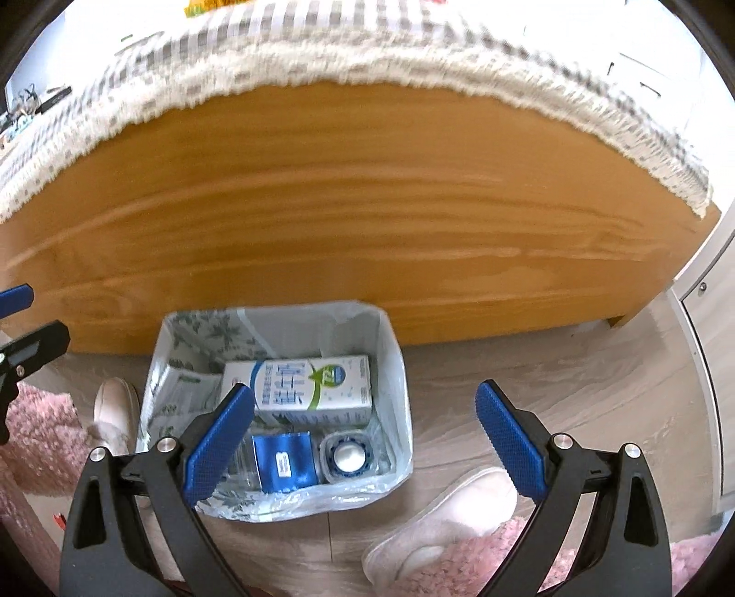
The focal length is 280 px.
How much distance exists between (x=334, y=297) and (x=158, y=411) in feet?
0.740

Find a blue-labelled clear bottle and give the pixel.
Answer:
(285,464)

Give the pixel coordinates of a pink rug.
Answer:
[483,560]

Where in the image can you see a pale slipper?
[440, 519]

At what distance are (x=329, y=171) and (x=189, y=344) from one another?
0.277 meters

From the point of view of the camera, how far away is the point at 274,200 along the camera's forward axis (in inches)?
7.04

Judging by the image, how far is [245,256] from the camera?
0.721 feet

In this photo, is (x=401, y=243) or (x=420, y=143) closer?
(x=420, y=143)

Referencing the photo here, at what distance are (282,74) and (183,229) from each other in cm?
14.0

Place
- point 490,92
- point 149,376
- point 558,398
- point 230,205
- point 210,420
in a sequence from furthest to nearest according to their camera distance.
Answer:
1. point 558,398
2. point 149,376
3. point 230,205
4. point 490,92
5. point 210,420

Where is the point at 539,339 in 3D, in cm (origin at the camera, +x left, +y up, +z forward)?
(-32.7, -6.6, 45.8)

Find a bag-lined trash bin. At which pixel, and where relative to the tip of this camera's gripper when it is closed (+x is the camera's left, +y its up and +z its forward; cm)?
(396, 362), offset (-2.5, -1.3, 10.7)

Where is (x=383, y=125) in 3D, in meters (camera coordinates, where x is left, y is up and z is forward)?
(-0.010, 0.104, 0.140)

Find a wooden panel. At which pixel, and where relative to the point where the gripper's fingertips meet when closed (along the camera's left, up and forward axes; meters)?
[367,229], offset (-0.001, 0.094, 0.082)

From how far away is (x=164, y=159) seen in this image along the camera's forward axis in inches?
5.18

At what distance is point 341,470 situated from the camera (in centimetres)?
28.1

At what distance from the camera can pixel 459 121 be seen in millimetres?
138

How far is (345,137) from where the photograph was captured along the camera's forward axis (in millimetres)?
146

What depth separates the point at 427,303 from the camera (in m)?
0.305

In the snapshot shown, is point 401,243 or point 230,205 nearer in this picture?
point 230,205

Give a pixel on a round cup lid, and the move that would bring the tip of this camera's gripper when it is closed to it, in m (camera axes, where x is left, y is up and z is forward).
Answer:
[345, 457], offset (0.024, -0.139, 0.163)

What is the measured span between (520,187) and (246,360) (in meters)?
0.365

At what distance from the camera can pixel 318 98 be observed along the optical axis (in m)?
0.122
